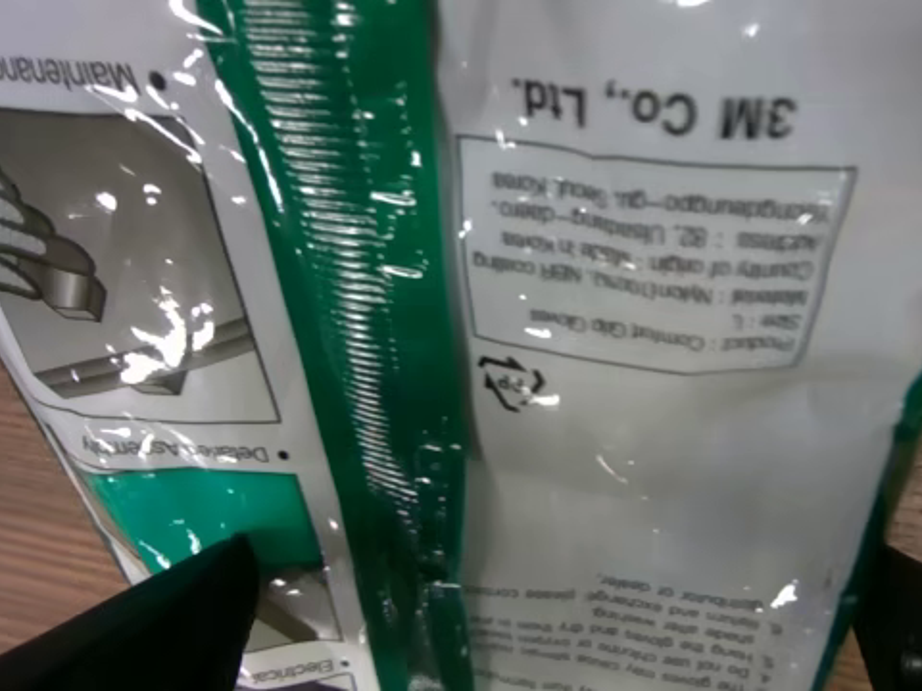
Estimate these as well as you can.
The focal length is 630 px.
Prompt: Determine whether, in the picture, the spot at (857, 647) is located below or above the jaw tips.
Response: In the picture, the spot at (857, 647) is below the jaw tips.

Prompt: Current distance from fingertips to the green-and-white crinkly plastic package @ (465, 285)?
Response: I estimate 49 mm.

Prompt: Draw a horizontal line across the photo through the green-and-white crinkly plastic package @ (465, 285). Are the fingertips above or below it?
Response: In the photo, the fingertips are below the green-and-white crinkly plastic package @ (465, 285).

